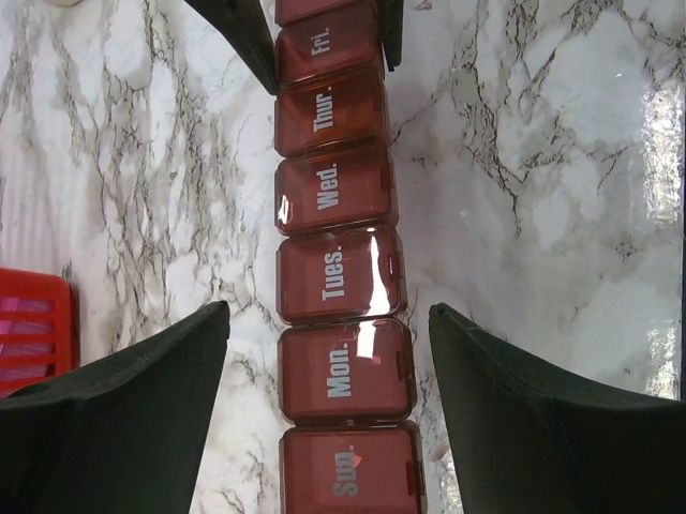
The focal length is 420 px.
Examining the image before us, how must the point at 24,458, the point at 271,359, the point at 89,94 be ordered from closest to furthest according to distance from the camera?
the point at 24,458 → the point at 271,359 → the point at 89,94

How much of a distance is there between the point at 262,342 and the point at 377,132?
0.491 ft

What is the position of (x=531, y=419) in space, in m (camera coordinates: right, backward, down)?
(0.030, -0.068, 0.026)

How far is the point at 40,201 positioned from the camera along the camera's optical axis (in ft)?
1.107

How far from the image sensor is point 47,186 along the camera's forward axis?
33.5 cm

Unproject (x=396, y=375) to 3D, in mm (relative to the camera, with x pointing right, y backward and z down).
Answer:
(14, -115, 31)

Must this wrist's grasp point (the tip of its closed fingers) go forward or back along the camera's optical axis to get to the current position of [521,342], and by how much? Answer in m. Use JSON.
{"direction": "forward", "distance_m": 0.035}

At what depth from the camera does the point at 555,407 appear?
6.1 centimetres

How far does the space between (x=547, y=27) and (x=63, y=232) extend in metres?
0.348

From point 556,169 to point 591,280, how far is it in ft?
0.163

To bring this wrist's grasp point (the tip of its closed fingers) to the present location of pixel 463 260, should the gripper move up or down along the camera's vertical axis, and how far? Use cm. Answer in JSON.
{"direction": "up", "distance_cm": 1.9}

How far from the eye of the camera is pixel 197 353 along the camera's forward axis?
12.0cm

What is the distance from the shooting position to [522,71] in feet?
0.627

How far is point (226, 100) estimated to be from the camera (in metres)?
0.263

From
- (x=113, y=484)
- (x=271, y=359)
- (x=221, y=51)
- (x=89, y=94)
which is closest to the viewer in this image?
(x=113, y=484)

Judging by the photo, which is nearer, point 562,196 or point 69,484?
point 69,484

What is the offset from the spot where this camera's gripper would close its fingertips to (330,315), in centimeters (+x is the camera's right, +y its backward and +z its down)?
(0.2, 2.3, -0.3)

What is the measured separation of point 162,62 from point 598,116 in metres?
0.271

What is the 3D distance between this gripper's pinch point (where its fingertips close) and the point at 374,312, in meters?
0.032

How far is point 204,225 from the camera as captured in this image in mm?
264

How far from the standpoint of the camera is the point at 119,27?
12.20 inches

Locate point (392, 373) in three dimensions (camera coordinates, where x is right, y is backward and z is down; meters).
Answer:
(0.013, -0.116, 0.031)

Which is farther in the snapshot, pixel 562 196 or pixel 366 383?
pixel 562 196

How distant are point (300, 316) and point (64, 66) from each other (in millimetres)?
343

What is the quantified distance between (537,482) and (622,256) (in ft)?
0.451

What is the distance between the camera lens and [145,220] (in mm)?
286

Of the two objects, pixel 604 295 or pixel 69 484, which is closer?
pixel 69 484
